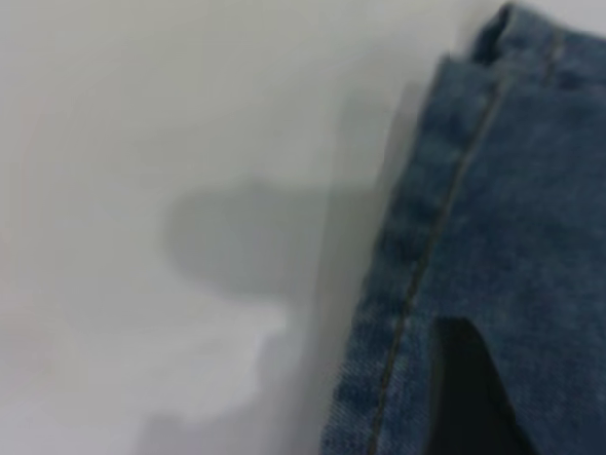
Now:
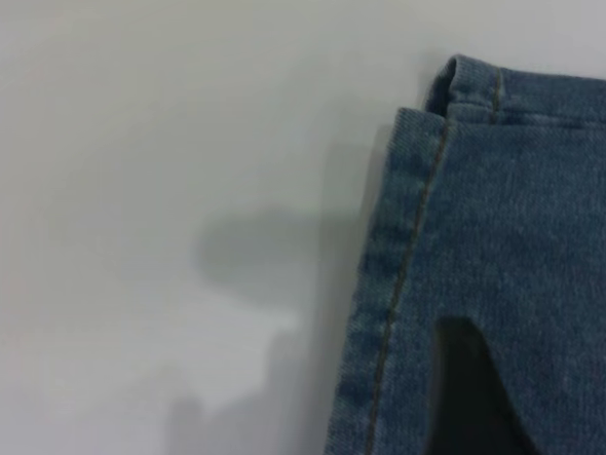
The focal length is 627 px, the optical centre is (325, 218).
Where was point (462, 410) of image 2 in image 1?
on the gripper
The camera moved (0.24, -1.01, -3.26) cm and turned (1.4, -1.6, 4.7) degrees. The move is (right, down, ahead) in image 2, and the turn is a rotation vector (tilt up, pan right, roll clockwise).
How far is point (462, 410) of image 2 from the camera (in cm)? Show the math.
Same point in image 1: it moves with the camera, so can't triangulate
Estimated depth ≈ 9.2 cm
